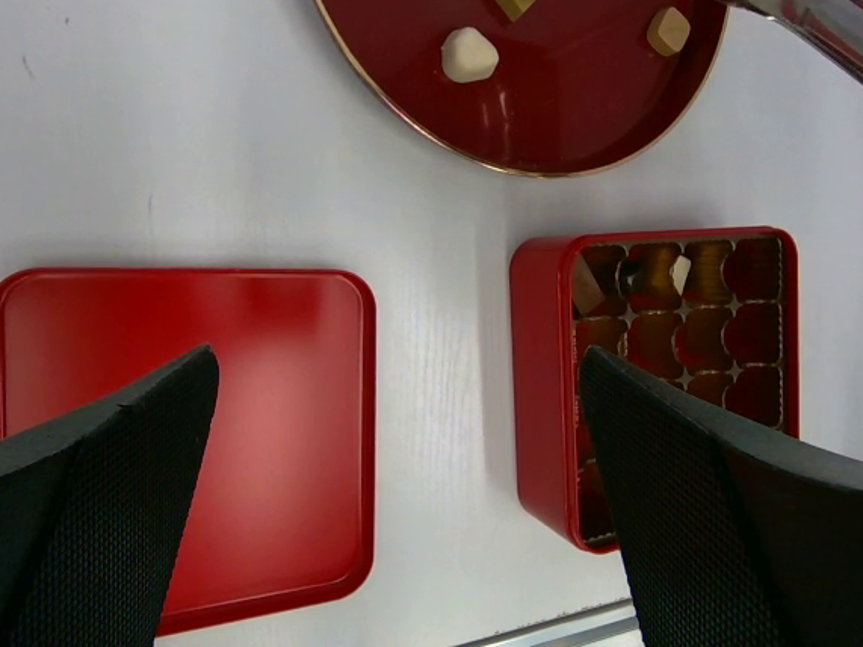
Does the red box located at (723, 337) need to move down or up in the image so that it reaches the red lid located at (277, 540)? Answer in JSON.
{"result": "down"}
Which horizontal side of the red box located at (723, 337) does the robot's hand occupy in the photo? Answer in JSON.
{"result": "left"}
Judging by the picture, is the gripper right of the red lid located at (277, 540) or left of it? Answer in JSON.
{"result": "right"}
